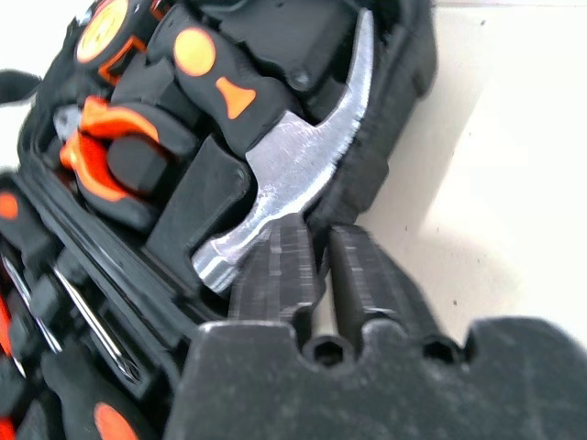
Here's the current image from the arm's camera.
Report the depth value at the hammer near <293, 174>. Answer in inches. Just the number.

4.1

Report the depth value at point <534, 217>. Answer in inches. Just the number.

4.0

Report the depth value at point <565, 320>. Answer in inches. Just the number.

3.6

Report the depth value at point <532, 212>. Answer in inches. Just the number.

4.0

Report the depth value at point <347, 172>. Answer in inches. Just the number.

3.8

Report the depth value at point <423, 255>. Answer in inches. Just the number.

4.4

